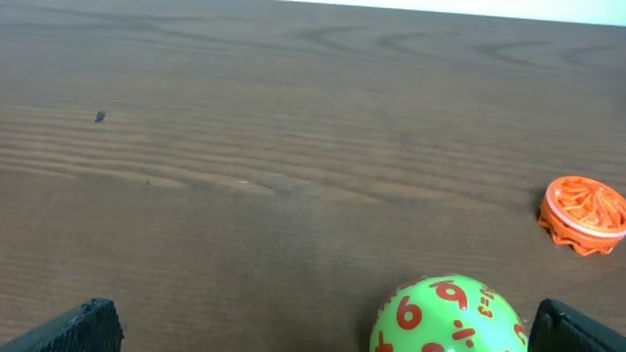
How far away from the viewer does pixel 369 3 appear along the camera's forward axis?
0.549 meters

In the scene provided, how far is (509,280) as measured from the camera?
9.98 inches

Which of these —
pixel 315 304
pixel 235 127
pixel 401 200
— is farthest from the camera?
pixel 235 127

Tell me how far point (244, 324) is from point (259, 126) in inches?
6.86

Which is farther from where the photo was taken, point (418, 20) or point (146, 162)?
point (418, 20)

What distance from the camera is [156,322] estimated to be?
0.741 feet

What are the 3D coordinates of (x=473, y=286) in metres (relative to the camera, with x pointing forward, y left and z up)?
(0.176, -0.065, -0.045)

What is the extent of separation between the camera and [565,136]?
36.2 cm

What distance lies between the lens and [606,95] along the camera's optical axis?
415 mm

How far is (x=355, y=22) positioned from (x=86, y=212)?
1.208ft

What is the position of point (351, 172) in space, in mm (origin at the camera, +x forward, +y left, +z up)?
(318, -28, 3)

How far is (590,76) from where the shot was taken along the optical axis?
441 mm

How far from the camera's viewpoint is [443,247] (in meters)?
0.270

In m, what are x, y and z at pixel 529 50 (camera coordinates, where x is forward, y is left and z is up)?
(0.482, -0.244, 0.143)

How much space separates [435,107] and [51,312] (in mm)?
322

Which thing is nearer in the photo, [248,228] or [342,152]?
[248,228]

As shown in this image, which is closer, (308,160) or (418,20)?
(308,160)

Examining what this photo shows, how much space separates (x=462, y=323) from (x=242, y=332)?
0.114 meters

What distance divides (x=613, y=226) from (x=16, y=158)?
0.401 meters

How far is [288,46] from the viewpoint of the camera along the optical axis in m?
0.461

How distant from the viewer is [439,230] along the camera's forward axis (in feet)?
0.920

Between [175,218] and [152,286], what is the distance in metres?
0.051

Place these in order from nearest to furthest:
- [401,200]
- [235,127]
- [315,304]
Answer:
[315,304] < [401,200] < [235,127]
